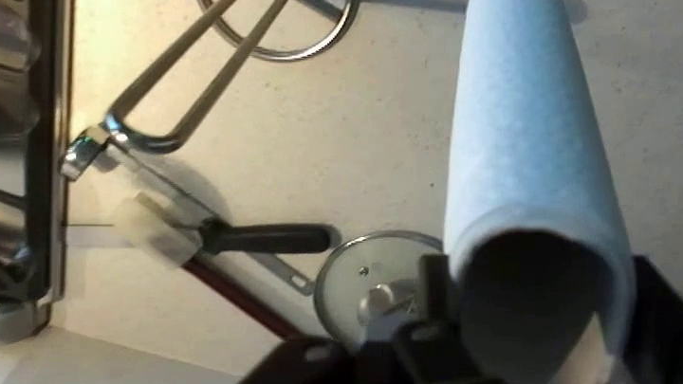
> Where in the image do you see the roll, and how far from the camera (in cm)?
(x=532, y=105), 18.7 cm
